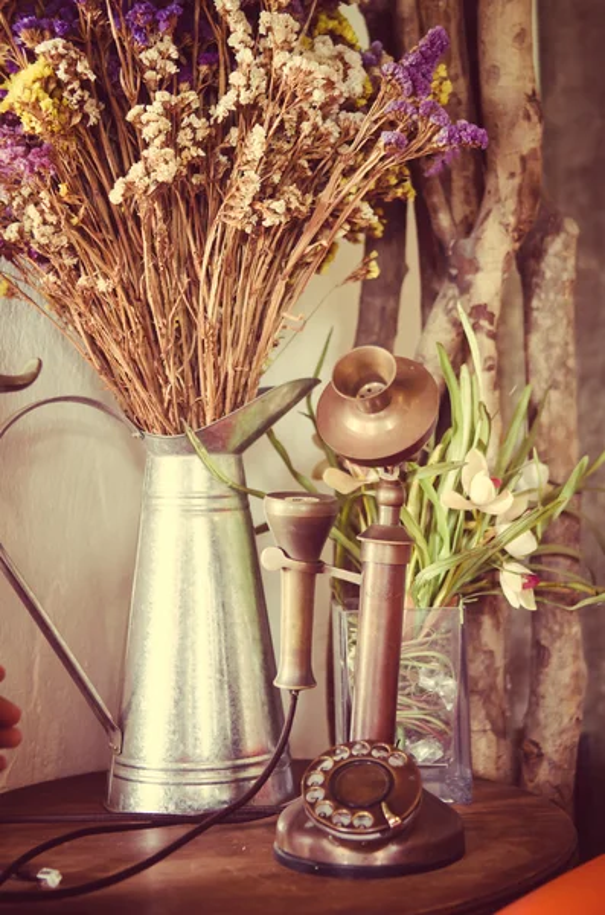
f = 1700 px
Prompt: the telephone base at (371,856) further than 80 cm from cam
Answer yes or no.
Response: yes

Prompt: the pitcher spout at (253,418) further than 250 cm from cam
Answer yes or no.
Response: no

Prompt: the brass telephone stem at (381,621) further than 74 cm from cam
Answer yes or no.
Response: yes

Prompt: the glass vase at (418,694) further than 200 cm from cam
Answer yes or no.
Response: no

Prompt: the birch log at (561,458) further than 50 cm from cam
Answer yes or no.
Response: yes

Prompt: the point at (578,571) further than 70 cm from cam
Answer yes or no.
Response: yes

